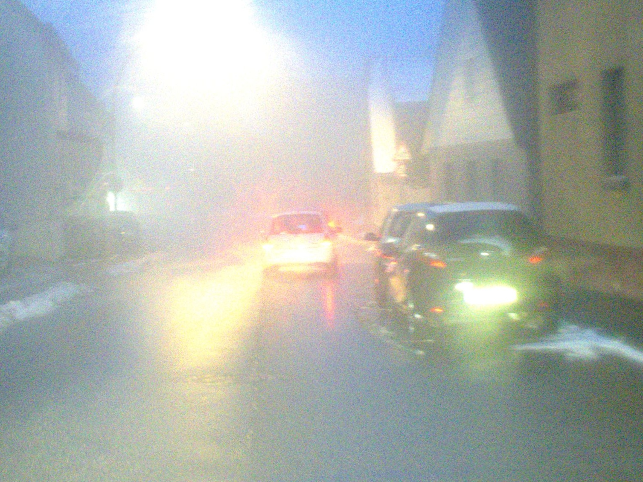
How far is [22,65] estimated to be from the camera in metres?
41.6

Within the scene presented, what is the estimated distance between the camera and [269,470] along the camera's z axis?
869cm

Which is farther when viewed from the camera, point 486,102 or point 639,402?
point 486,102

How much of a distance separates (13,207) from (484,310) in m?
28.1

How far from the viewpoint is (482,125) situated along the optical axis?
1316 inches

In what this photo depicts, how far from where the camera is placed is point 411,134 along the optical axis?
52878 millimetres

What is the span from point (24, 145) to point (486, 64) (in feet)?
48.7

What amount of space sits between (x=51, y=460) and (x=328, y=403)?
9.27 ft

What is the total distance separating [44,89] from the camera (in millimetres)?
41625

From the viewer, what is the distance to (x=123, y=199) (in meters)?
45.5

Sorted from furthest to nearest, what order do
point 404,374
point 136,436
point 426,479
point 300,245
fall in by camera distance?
point 300,245, point 404,374, point 136,436, point 426,479

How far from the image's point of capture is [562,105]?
23.4 meters

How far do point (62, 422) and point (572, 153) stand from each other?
44.2 feet

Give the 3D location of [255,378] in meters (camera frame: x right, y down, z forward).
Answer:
(-0.60, 1.25, 13.30)

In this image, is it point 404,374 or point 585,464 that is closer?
point 585,464

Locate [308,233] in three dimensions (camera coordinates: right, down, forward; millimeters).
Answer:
(-284, -155, 31286)

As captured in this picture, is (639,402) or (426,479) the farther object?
(639,402)

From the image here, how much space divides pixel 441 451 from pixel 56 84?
3409 cm

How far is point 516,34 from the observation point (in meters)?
31.1

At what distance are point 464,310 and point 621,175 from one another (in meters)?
5.33

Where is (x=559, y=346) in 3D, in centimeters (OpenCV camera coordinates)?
(244, 107, 1502)

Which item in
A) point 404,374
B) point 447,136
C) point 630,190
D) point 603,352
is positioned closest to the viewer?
point 404,374

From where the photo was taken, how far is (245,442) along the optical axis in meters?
9.76
